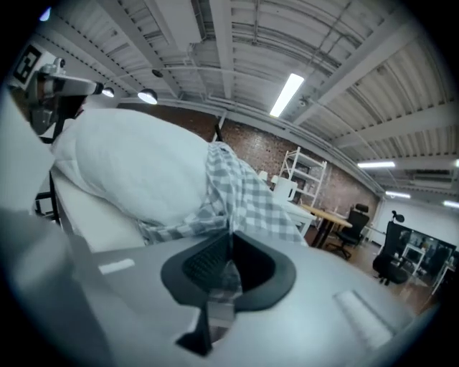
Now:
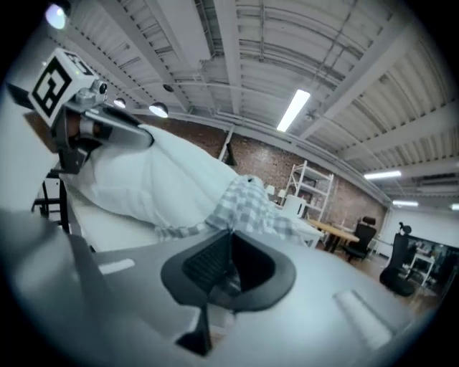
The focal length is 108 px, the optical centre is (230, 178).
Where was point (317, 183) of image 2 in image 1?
[310, 169]
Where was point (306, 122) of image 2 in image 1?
[300, 109]
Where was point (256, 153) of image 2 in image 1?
[249, 139]
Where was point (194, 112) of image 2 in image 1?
[185, 97]
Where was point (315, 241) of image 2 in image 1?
[307, 224]
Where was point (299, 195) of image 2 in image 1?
[292, 180]
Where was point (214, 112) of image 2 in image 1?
[205, 98]
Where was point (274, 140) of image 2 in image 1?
[267, 126]
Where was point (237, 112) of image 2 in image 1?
[229, 97]
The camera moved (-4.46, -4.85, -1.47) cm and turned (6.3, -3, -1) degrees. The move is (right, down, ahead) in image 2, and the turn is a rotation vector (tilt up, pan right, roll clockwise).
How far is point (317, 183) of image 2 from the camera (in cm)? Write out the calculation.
In image 1: (310, 169)
Lens distortion: too large to triangulate
Depth by eye ≈ 278.7 cm
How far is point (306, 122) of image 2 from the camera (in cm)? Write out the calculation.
In image 1: (300, 109)
Lens distortion: too large to triangulate
Depth by eye ≈ 214.7 cm
